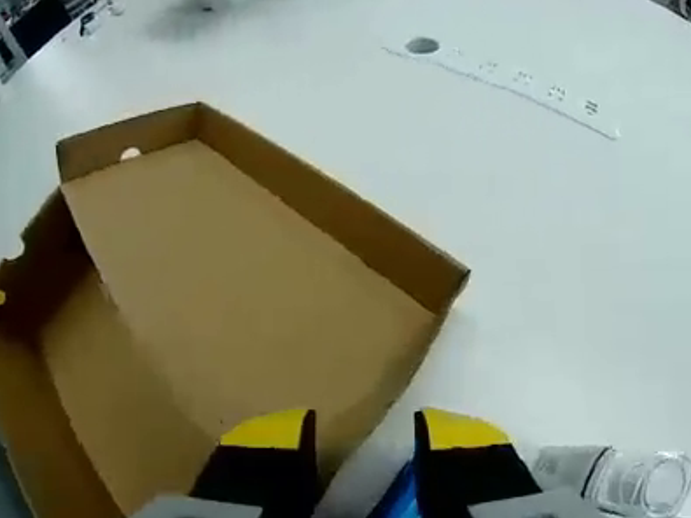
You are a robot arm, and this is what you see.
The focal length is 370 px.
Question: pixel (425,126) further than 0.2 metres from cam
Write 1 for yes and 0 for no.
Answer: 1

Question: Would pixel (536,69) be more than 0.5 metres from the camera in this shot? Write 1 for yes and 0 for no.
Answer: 0

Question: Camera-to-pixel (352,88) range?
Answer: 0.365 metres

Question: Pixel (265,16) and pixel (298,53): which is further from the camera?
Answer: pixel (265,16)

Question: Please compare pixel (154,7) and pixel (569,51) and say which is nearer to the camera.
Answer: pixel (569,51)

